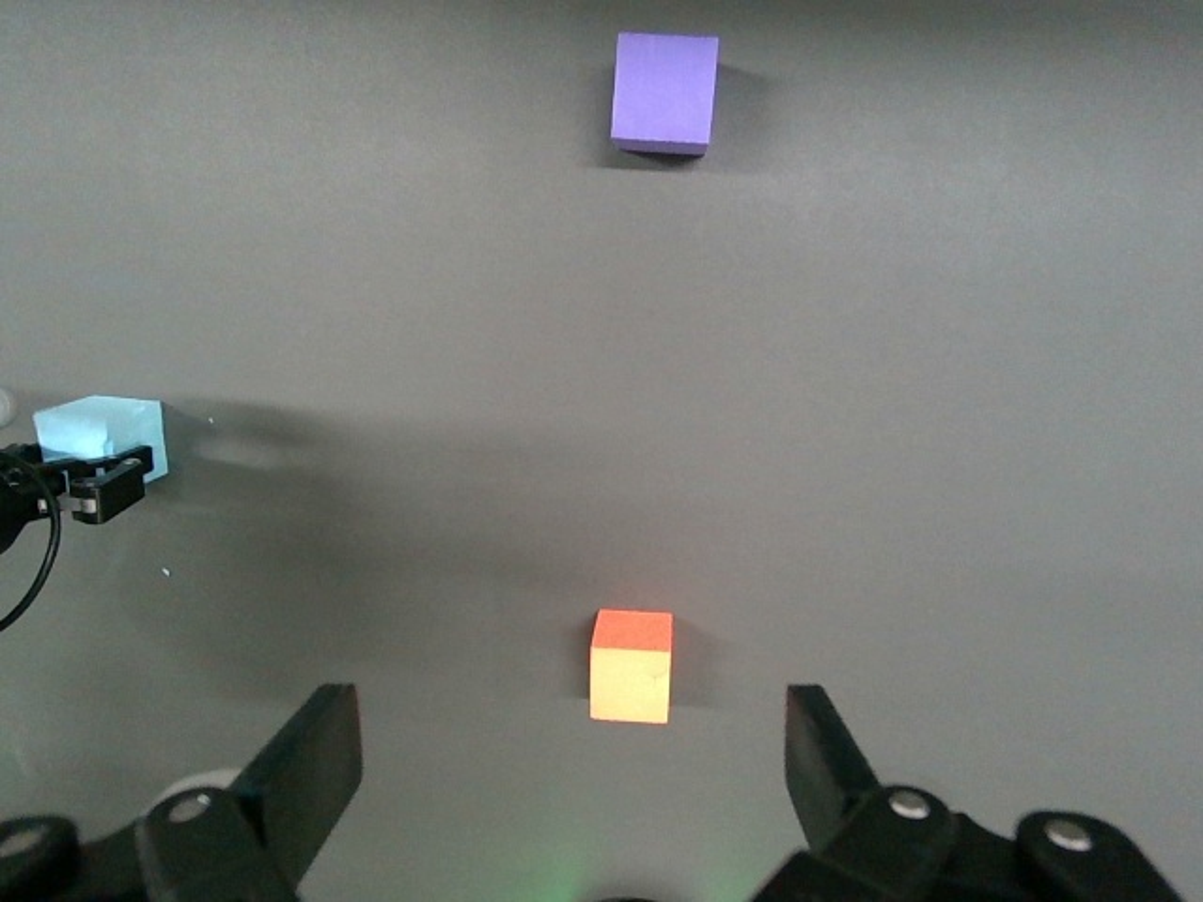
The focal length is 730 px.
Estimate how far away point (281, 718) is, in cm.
65.7
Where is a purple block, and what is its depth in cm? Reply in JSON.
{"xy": [668, 93], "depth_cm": 43.4}
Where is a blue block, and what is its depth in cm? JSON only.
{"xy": [111, 433], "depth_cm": 54.1}
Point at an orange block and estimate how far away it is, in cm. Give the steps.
Pixel: (634, 664)
Endpoints: (627, 723), (633, 612)
Apparent size = √((633 − 627)² + (723 − 612)²) = 111 px
Real size ≈ 8.4 cm
Depth = focal length × real size / apparent size = 730 × 8.4 / 111 = 55.2 cm
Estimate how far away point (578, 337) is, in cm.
53.9
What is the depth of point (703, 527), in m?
0.569
